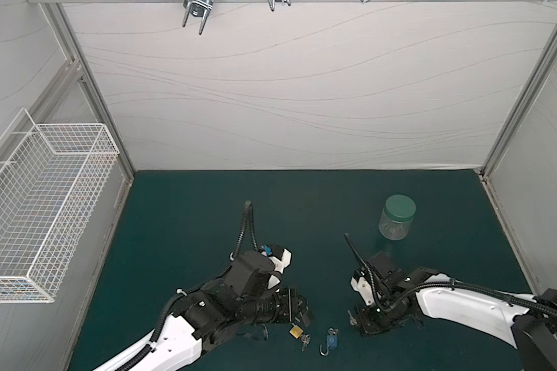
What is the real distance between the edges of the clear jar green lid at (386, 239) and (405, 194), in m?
0.15
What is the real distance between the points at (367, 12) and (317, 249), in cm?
57.2
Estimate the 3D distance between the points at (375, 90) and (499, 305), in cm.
71.2
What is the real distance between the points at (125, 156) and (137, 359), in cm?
87.2
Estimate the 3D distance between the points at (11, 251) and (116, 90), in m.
0.54
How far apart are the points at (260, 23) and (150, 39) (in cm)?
27.9
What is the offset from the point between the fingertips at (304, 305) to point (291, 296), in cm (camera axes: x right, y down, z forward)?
-2.5, -4.1, -9.3
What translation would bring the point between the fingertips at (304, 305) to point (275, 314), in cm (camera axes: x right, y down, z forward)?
-5.4, -0.9, -9.6
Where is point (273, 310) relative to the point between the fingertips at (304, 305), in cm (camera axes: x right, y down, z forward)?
-5.7, -1.7, -10.0
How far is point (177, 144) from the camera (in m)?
1.18
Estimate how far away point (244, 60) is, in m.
0.97
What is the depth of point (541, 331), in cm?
46.0
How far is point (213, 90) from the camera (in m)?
1.04
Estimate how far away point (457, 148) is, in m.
1.21
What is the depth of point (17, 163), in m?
0.72
